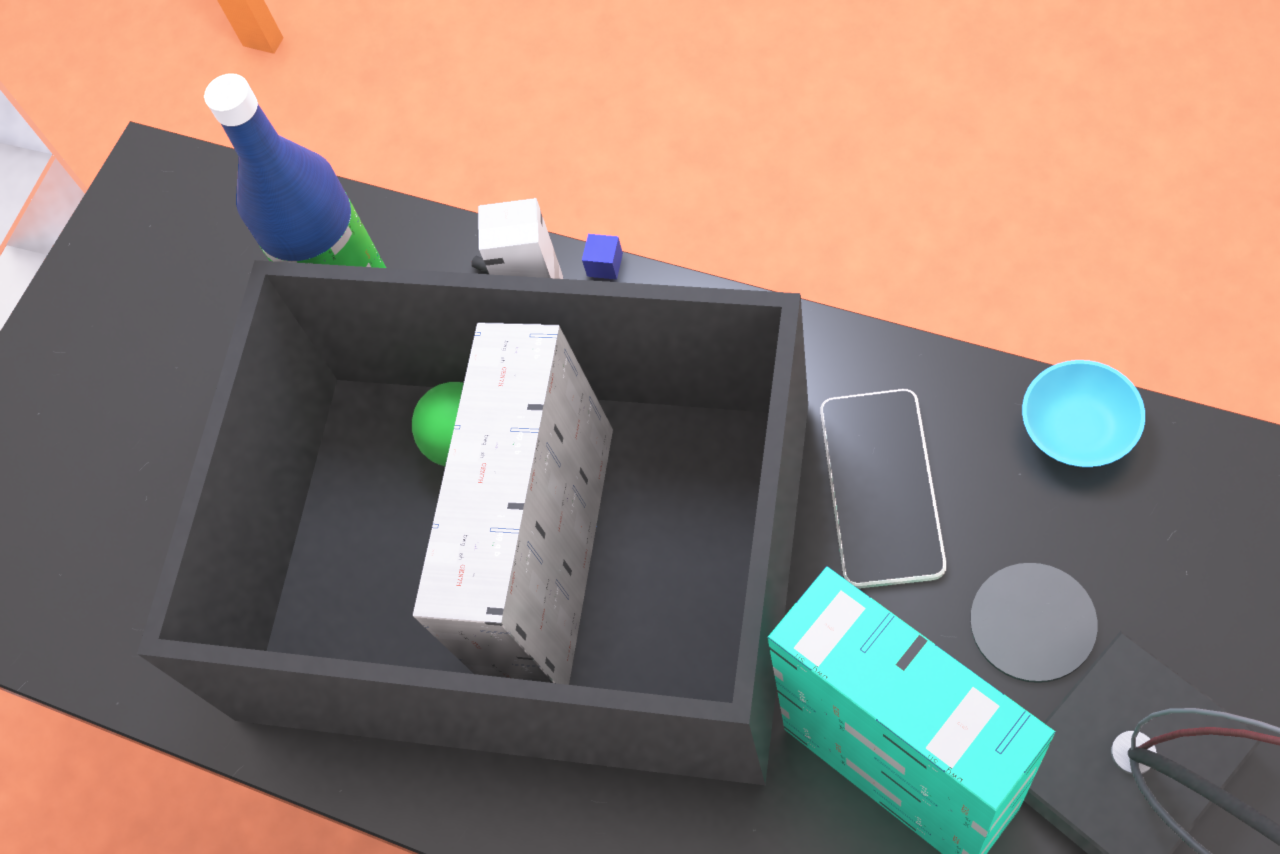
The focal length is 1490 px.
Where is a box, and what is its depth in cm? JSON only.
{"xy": [903, 718], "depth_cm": 83.8}
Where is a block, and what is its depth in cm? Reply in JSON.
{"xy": [602, 256], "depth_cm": 122.4}
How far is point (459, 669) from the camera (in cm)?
111.0
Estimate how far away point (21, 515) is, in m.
1.221
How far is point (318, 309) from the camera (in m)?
1.123
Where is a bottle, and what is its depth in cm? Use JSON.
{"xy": [287, 188], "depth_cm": 105.7}
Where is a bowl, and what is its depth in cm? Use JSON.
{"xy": [1083, 413], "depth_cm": 113.2}
